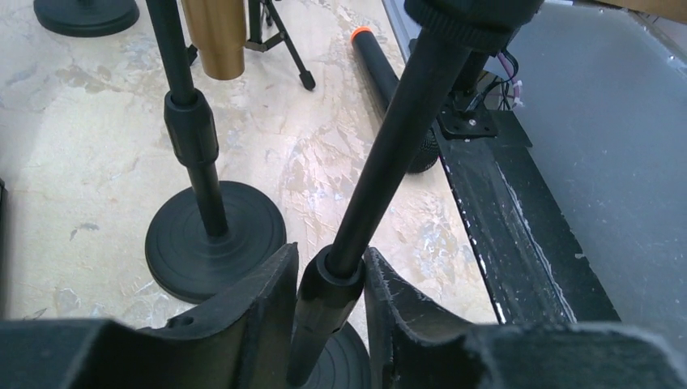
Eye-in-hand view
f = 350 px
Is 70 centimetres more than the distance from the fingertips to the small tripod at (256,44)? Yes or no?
yes

